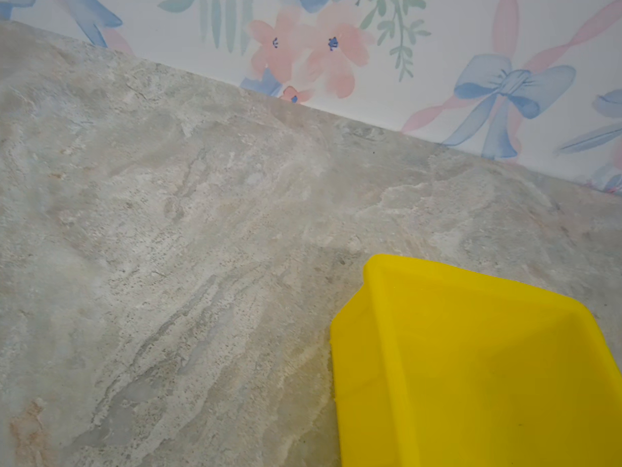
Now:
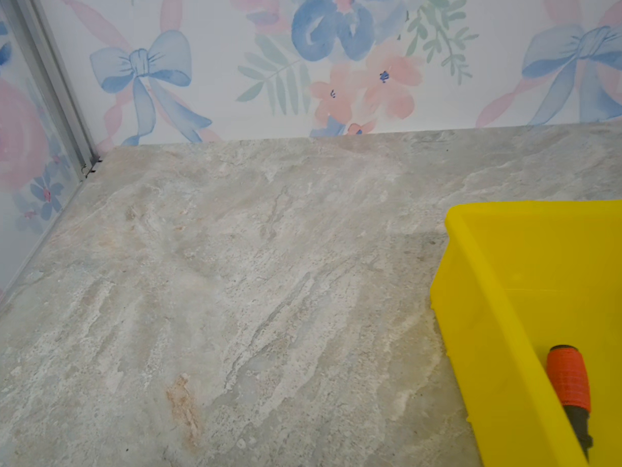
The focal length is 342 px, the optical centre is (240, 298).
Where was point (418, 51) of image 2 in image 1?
[372, 27]
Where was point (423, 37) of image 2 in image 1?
[380, 14]
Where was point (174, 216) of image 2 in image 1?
[51, 155]
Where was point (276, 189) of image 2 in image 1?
[192, 149]
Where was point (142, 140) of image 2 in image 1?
[16, 14]
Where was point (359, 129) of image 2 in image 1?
[294, 95]
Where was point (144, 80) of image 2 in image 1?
out of view
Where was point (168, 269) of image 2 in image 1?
[33, 237]
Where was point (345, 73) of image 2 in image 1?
[293, 22]
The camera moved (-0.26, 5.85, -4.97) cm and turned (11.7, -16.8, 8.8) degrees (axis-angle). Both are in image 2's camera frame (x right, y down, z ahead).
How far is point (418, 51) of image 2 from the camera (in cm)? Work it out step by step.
Same point in image 1: (372, 27)
Lens distortion: small, but non-square pixels can throw off triangulation
Depth by eye ≈ 43.3 cm
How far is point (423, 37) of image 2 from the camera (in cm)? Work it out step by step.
Same point in image 1: (380, 14)
Lens distortion: small, but non-square pixels can throw off triangulation
Depth by eye ≈ 42.3 cm
